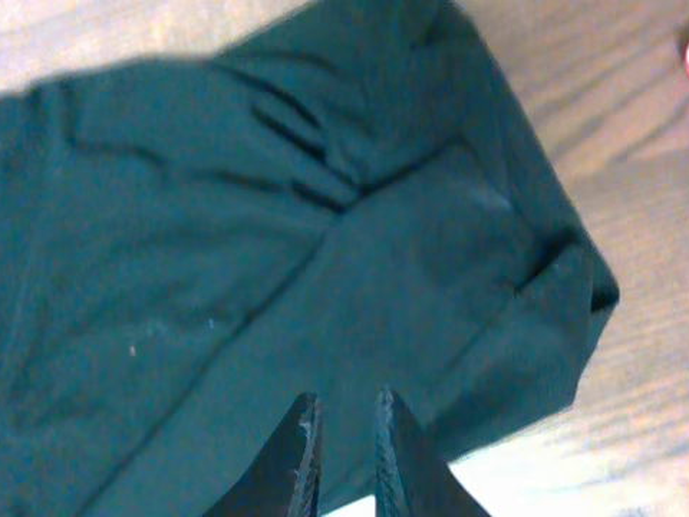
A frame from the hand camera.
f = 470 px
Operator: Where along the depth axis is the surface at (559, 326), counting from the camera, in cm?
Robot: 24.9cm
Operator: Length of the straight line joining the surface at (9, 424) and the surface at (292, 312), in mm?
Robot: 215mm
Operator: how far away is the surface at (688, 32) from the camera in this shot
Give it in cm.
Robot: 25.2cm
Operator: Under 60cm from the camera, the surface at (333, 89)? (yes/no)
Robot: yes
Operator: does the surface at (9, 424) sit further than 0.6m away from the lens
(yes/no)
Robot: no
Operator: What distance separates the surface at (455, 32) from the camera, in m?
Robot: 0.273m
